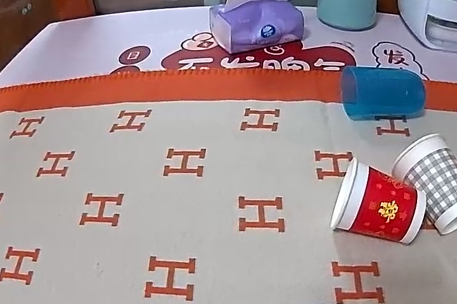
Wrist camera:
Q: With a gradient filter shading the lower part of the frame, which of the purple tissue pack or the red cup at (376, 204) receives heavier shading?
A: The red cup
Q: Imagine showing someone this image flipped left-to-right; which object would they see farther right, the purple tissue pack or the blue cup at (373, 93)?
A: The purple tissue pack
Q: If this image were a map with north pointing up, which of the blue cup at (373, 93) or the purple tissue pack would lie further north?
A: The purple tissue pack
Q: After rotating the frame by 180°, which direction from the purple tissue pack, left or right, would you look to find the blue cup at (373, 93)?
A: Left
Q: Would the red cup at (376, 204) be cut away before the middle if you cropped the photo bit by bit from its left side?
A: No
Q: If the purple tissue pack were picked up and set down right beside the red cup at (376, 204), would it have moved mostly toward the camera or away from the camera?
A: Toward the camera
